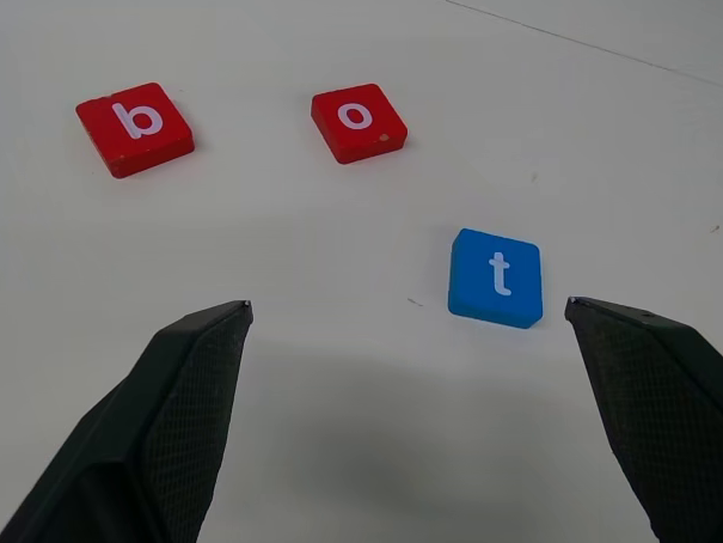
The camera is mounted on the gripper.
range to pixel (400, 372) ... 15 cm
pixel (436, 13) distance from viewpoint ... 25 cm
front-most of pixel (445, 243), pixel (665, 378) ... pixel (665, 378)
Euclidean distance pixel (78, 140) to pixel (80, 103) ... 2 cm
pixel (84, 142) observed depth ... 17 cm
